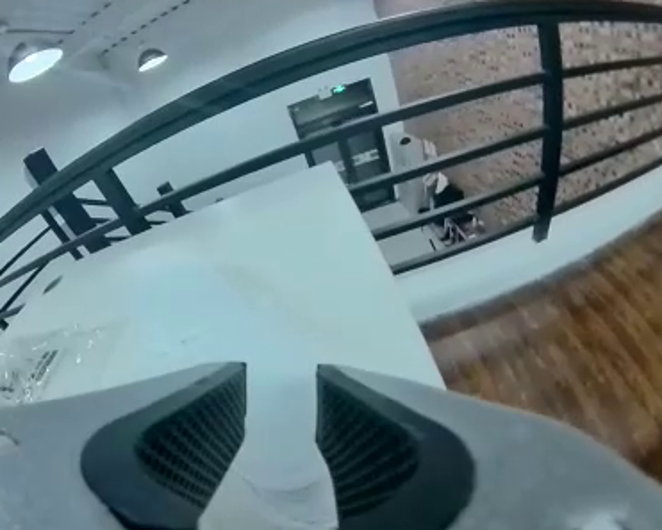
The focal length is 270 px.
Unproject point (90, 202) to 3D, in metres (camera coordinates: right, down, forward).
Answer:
(-2.123, -0.513, 1.770)

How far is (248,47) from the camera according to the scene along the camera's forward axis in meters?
3.85

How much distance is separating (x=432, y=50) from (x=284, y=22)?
2735mm

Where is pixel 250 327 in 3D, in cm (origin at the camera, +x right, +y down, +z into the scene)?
(-7.0, 5.7, 23.1)

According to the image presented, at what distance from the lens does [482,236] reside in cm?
105.8

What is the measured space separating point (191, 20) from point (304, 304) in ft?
19.10

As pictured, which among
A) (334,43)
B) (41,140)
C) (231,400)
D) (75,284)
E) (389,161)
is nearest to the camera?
(231,400)

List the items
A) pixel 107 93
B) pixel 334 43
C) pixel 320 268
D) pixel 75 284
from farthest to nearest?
pixel 107 93 → pixel 334 43 → pixel 75 284 → pixel 320 268

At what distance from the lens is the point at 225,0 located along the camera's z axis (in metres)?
3.23

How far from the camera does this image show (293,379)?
186 millimetres

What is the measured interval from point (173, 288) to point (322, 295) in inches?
8.00

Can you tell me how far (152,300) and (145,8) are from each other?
4.98 metres

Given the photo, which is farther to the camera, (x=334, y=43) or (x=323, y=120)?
(x=323, y=120)

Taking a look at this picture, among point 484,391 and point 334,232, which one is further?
point 484,391

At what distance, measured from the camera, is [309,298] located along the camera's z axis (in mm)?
240

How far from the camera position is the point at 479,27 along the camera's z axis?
20.22 inches

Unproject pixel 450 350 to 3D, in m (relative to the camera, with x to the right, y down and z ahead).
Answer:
(0.440, 0.315, 0.969)

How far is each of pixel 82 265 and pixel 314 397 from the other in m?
0.65

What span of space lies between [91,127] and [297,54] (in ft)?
15.81

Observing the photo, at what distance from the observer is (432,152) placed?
195.87 inches

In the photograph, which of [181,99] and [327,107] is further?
[327,107]

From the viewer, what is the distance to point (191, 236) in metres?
0.41

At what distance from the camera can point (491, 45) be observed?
2376 mm
